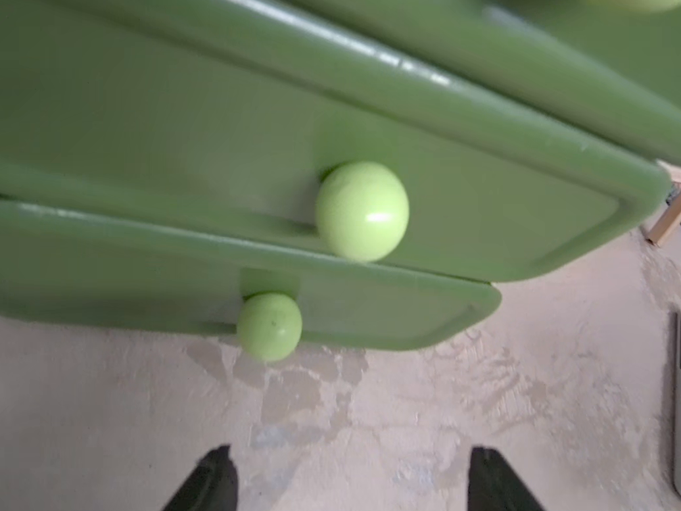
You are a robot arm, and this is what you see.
the bottom drawer at (x=37, y=262) fingertip range ... 4.1 inches
offset from gripper axis to the round knob at (x=361, y=202) ... right 0.0 inches, up 1.8 inches
required lateral move for the light-green knob at (x=269, y=323) ... left
